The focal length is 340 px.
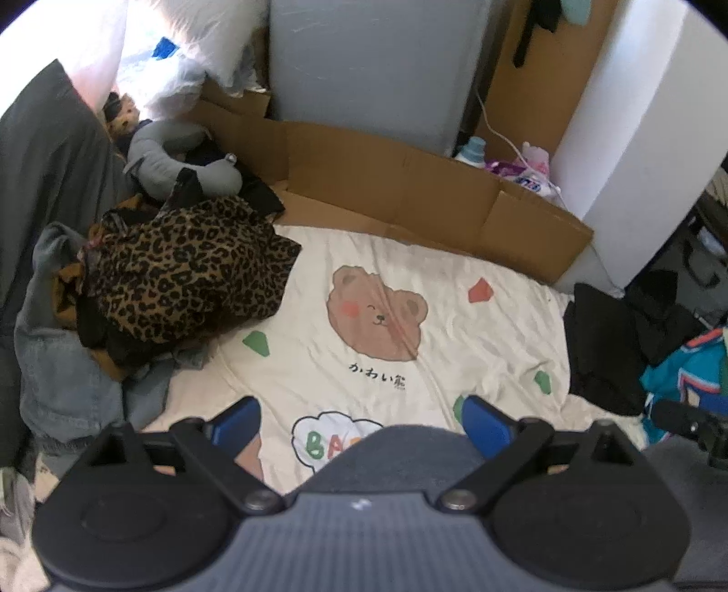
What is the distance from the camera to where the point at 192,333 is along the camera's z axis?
498 millimetres

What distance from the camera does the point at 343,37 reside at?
0.503m

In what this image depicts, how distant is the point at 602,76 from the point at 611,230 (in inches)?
15.66

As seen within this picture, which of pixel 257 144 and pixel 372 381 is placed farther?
pixel 257 144

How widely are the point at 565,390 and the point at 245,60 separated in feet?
3.183

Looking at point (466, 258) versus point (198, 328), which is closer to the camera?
point (198, 328)

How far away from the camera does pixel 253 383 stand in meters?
0.532

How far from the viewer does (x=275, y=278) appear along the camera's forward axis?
0.641m

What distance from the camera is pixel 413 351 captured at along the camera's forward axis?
60.2cm

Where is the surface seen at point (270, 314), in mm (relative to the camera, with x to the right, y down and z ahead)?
(-172, 1, 603)

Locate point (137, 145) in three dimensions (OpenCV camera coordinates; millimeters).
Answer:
(-486, -362, 530)

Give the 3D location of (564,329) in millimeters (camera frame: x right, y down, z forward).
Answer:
(448, 36, 653)

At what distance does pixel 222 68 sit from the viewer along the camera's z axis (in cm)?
52.5

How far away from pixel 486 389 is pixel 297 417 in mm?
333

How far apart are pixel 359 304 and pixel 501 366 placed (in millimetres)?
296

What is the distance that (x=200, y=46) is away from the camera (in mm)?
471

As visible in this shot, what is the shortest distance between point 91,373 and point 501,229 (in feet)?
2.802

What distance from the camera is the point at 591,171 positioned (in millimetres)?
567

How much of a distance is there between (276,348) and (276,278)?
148 millimetres

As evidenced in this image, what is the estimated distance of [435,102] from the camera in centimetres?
58.1

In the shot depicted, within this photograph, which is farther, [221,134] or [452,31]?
[221,134]
